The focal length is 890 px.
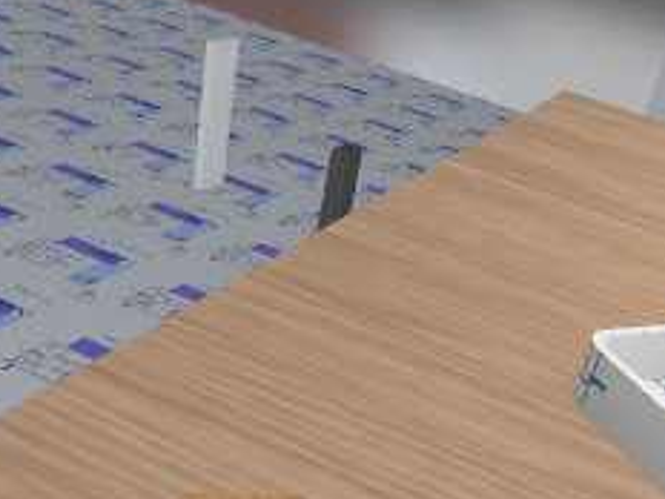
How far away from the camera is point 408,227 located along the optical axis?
54.9 cm

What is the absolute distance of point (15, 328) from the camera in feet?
6.872

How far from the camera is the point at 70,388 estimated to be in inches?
13.76

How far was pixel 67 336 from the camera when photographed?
2.096 meters

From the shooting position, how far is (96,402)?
1.128 ft

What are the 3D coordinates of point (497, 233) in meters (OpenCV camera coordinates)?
(0.106, -0.010, 0.567)

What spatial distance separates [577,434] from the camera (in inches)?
14.75

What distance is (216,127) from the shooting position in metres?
2.927

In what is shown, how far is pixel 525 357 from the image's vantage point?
1.407 feet

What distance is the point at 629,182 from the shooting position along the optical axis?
72.0 cm
